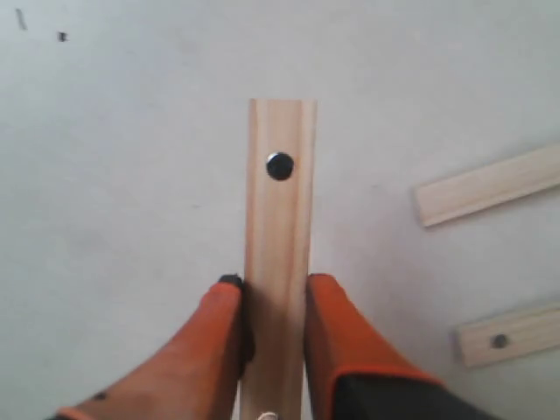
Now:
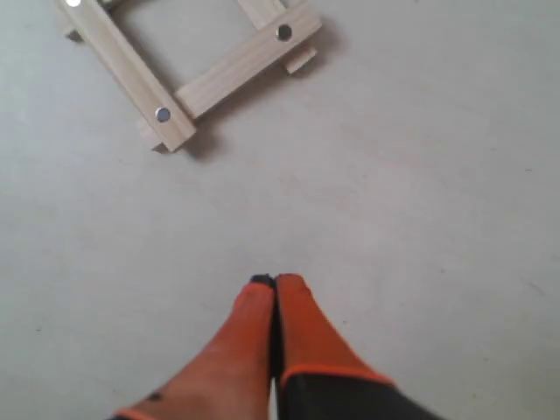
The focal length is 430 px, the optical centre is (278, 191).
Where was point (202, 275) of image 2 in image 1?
out of view
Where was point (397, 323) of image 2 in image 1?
out of view
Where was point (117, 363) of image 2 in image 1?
out of view
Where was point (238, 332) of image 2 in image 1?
on the gripper
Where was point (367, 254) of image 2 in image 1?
out of view
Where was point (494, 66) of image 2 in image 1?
out of view
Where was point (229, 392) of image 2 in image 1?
on the gripper
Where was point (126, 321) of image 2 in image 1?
out of view
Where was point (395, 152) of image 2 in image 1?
out of view
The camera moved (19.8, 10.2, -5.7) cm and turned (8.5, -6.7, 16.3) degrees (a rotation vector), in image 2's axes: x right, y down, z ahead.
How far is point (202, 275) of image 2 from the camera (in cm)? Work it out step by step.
In image 1: out of view, so can't triangulate
Estimated depth ≈ 24.0 cm
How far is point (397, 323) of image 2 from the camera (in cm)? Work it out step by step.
In image 1: out of view, so can't triangulate
Estimated depth ≈ 23.7 cm
